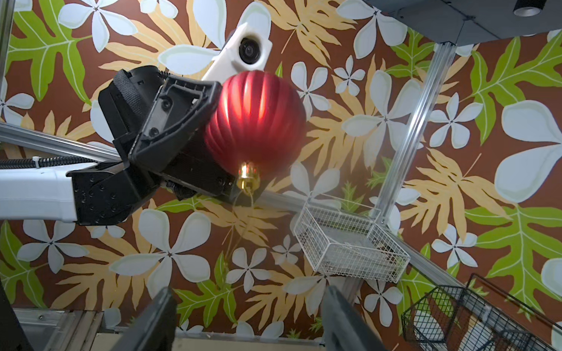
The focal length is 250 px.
Prompt: does pixel (x=120, y=308) sit further than 27 centimetres away from the lens
Response: yes

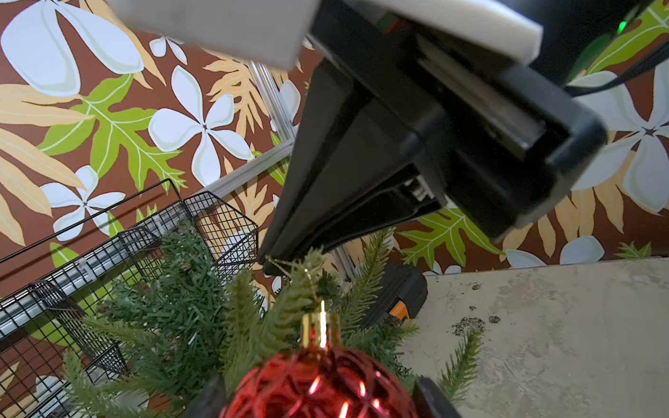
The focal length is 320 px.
Prompt: does pixel (x=656, y=184) sit further than 40 centimetres away from the lens
Response: yes

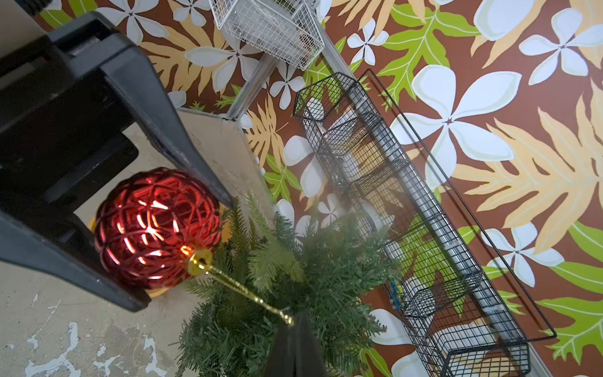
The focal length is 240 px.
Prompt: does pixel (x=92, y=352) sit further than 70 centimetres away from the lens
Response: no

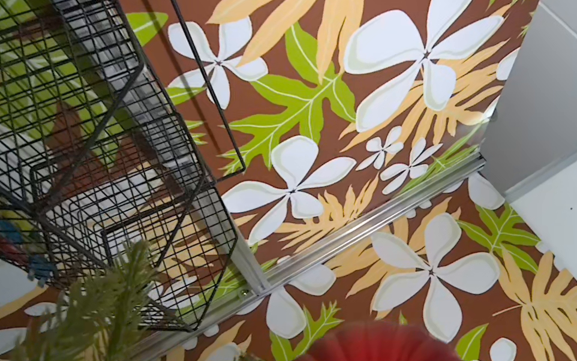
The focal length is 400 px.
Prompt: does pixel (x=334, y=252) sit further than 100 centimetres away from the lens
Response: no

